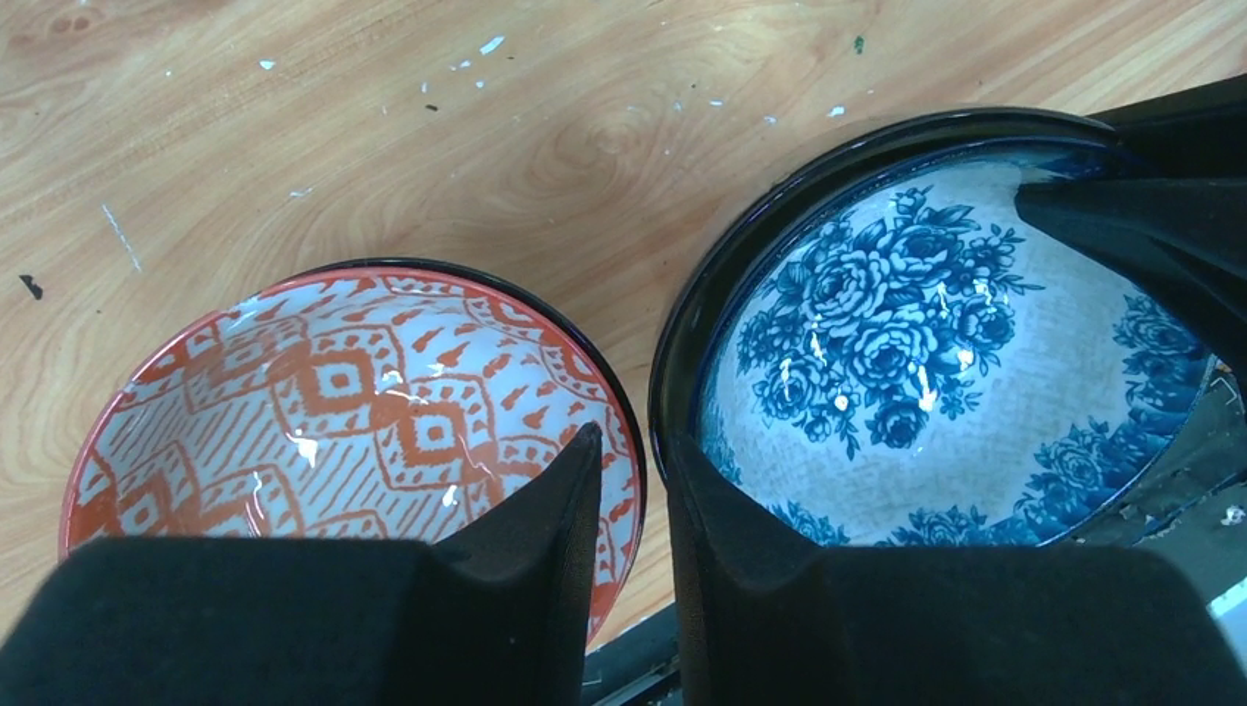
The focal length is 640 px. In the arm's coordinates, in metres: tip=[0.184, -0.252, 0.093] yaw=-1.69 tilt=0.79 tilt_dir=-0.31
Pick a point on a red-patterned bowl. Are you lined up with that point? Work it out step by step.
Red-patterned bowl: pixel (361, 403)
Where the gripper would land if lowered straight down: (629, 435)
Error right in the picture ≈ -0.069 m
Error up in the picture ≈ 0.002 m
Picture right, in the arm's axes = (cos(yaw), sin(yaw)) = (cos(-1.69), sin(-1.69)) = (-0.119, -0.993)
Picture up, in the arm's axes = (-sin(yaw), cos(yaw)) = (0.993, -0.119)
Move = error right × picture right + error up × picture up = -0.069 × (-0.119, -0.993) + 0.002 × (0.993, -0.119) = (0.010, 0.068) m
Target = tip + move = (0.184, -0.252) + (0.010, 0.068) = (0.194, -0.184) m
Length of the move = √(0.010² + 0.068²) = 0.069 m
Lined up (within 0.02 m)? 0.069 ≥ 0.02, so no
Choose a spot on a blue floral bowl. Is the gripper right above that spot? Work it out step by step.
Blue floral bowl: pixel (950, 383)
Where the gripper would land if lowered straight down: (629, 435)
Error right in the picture ≈ 0.100 m
Error up in the picture ≈ 0.009 m
Picture right, in the arm's axes = (cos(yaw), sin(yaw)) = (cos(-1.69), sin(-1.69)) = (-0.119, -0.993)
Picture up, in the arm's axes = (-sin(yaw), cos(yaw)) = (0.993, -0.119)
Move = error right × picture right + error up × picture up = 0.100 × (-0.119, -0.993) + 0.009 × (0.993, -0.119) = (-0.003, -0.100) m
Target = tip + move = (0.184, -0.252) + (-0.003, -0.100) = (0.181, -0.352) m
Length of the move = √((-0.003)² + (-0.100)²) = 0.100 m
Lined up (within 0.02 m)? 0.100 ≥ 0.02, so no
